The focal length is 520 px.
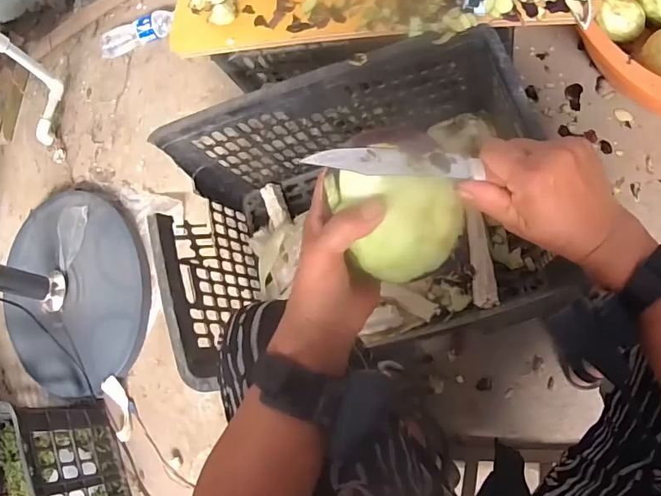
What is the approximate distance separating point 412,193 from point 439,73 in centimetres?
38.1

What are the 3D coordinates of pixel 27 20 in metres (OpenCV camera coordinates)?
(-0.916, -0.605, 1.216)

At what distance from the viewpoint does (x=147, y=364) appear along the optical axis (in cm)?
90.2

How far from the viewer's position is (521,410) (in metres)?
0.723

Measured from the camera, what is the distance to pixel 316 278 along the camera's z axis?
33.5 cm

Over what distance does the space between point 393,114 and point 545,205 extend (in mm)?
454

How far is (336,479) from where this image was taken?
0.384 meters

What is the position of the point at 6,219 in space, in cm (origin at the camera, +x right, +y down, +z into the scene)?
(-78.6, -3.8, 106.9)

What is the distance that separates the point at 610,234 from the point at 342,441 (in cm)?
23.3

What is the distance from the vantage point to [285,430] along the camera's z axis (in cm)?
34.3

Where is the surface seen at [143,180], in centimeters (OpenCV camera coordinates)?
(-37.7, -12.3, 98.4)

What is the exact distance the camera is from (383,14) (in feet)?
1.894

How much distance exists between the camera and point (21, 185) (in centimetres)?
108.5

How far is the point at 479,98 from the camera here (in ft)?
2.375

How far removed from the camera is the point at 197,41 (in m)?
0.657
